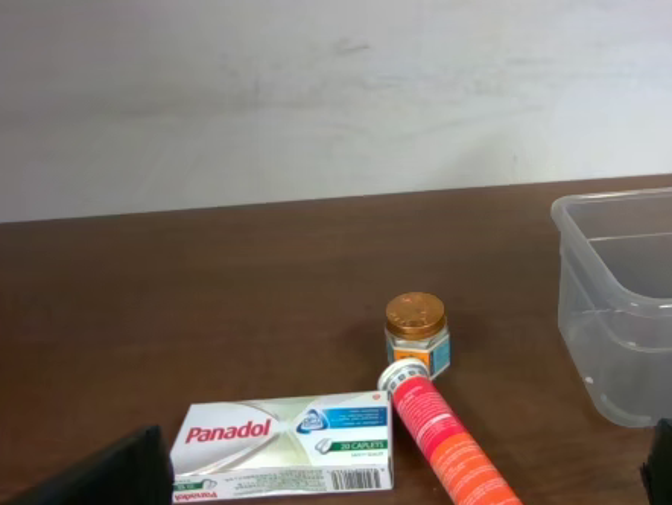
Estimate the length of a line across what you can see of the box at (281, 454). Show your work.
Actual span ≈ 5.3 cm
Opposite edges: (278, 399), (284, 493)
Span in the image = √((284 − 278)² + (493 − 399)²) = 94 px
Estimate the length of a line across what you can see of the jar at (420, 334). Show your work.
Actual span ≈ 4.1 cm
Opposite edges: (386, 334), (449, 334)
Span in the image = 449 − 386 = 63 px
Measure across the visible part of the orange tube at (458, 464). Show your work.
Actual span ≈ 2.6 cm
Opposite edges: (440, 478), (480, 448)
Span in the image = √((480 − 440)² + (478 − 448)²) = 50 px
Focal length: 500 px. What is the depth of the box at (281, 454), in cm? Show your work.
Distance from the camera = focal length × actual span / span in the image = 500 × 5.3 / 94 = 28.2 cm
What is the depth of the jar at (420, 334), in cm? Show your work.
Distance from the camera = focal length × actual span / span in the image = 500 × 4.1 / 63 = 32.5 cm
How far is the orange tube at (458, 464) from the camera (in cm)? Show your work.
Distance from the camera = focal length × actual span / span in the image = 500 × 2.6 / 50 = 26.0 cm
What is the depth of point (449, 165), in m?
0.612
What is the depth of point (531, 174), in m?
0.621
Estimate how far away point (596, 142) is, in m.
0.602
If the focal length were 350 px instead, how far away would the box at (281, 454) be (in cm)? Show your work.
Distance from the camera = focal length × actual span / span in the image = 350 × 5.3 / 94 = 19.7 cm
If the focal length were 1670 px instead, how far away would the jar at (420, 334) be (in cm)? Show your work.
Distance from the camera = focal length × actual span / span in the image = 1670 × 4.1 / 63 = 108.7 cm
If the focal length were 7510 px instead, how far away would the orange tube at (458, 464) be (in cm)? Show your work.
Distance from the camera = focal length × actual span / span in the image = 7510 × 2.6 / 50 = 390.5 cm
